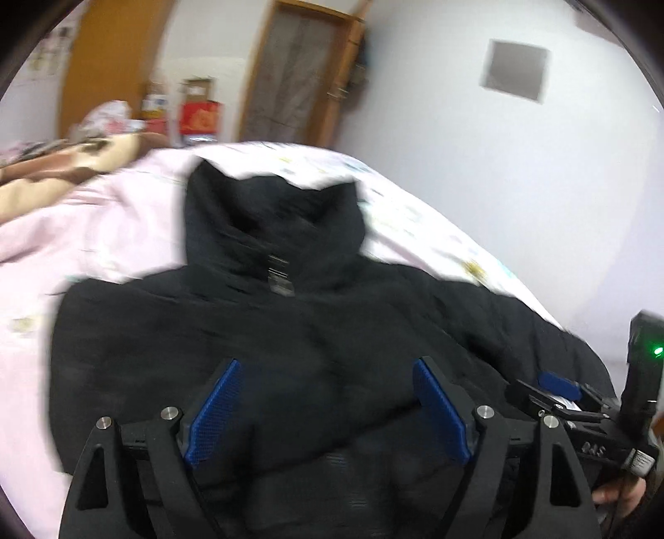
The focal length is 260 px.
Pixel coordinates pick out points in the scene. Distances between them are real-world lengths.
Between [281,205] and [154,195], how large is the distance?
0.284m

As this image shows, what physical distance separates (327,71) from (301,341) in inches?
103.13

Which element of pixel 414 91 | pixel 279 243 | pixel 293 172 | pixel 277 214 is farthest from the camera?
pixel 414 91

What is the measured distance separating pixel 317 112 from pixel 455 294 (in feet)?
7.918

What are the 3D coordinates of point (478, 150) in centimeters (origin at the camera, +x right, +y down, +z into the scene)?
(78.2, -74.1, 103.8)

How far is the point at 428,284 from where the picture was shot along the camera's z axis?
1.132 ft

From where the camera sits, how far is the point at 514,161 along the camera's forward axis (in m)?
0.872

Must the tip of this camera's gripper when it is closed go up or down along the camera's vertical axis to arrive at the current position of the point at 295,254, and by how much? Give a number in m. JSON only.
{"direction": "up", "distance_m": 0.077}

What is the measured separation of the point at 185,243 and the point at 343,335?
220 mm

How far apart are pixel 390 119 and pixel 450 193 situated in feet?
2.720

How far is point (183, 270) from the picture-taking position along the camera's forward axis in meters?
0.262

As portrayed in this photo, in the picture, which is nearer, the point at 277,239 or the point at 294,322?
the point at 294,322

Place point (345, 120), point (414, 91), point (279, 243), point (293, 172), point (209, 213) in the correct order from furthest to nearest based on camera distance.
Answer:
point (345, 120) → point (414, 91) → point (293, 172) → point (279, 243) → point (209, 213)

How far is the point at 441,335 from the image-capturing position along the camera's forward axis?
0.918 feet

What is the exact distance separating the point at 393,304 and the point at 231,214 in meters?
0.262

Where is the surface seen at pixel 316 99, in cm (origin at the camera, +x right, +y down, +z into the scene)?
(-13.6, -193.4, 206.6)

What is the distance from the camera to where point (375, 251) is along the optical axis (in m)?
0.434

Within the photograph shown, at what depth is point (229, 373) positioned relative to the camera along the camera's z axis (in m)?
0.101

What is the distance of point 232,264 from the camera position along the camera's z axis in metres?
0.279

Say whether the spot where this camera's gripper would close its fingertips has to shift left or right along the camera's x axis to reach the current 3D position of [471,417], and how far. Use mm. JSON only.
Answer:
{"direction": "right", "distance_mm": 45}

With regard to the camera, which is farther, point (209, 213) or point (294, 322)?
point (209, 213)

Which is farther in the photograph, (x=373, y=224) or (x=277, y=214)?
(x=373, y=224)

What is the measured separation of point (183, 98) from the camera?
150.7cm

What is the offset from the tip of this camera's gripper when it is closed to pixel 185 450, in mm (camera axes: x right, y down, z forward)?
(-43, 13, -74)

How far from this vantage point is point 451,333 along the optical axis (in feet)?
0.941

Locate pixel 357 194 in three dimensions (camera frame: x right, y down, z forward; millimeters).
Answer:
(39, -138, 349)

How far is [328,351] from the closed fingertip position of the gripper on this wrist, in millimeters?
108
